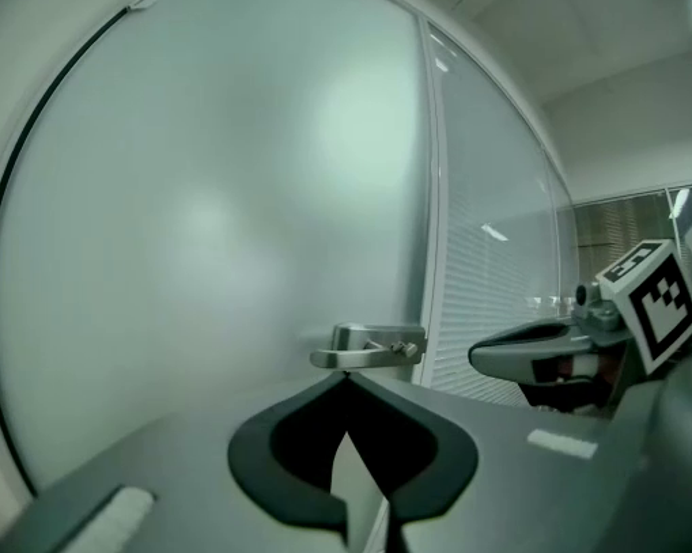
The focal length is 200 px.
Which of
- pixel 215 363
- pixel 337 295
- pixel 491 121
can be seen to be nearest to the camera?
pixel 215 363

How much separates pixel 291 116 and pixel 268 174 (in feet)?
0.439

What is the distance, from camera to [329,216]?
0.340 meters

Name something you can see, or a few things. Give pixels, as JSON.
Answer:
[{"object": "handle", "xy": [370, 343]}]

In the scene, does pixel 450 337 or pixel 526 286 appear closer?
pixel 450 337

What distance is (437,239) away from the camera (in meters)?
0.420

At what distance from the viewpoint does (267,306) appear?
291 millimetres

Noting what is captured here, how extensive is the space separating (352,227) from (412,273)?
163 millimetres

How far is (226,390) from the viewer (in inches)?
10.02

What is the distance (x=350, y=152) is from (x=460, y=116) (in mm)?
499

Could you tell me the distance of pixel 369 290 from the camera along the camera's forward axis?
0.371m

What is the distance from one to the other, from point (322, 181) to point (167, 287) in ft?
0.962

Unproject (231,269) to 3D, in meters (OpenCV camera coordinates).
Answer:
(-0.162, -0.010, 0.270)

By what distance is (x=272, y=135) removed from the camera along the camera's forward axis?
0.298 m

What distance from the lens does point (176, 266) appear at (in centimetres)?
23.5

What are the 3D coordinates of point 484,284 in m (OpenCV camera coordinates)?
(0.403, 0.023, 0.533)

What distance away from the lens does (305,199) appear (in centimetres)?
32.2

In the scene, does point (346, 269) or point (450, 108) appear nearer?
point (346, 269)
